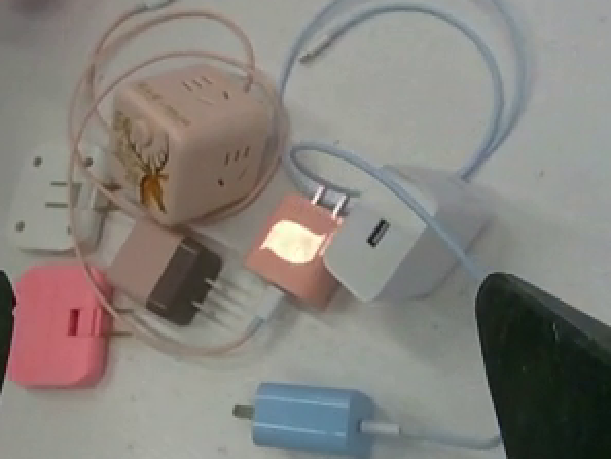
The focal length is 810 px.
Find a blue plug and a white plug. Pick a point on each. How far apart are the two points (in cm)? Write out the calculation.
Blue plug: at (301, 418), depth: about 33.0 cm
White plug: at (383, 254), depth: about 32.8 cm
Difference across the image: about 7.5 cm
Depth difference = 33.0 - 32.8 = 0.2 cm
Straight-line distance = sqrt(difference across the image^2 + depth difference^2) = sqrt(7.5^2 + 0.2^2) = 7.5 cm
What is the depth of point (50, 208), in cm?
45.1
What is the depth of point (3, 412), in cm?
43.5
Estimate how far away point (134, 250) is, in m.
0.410
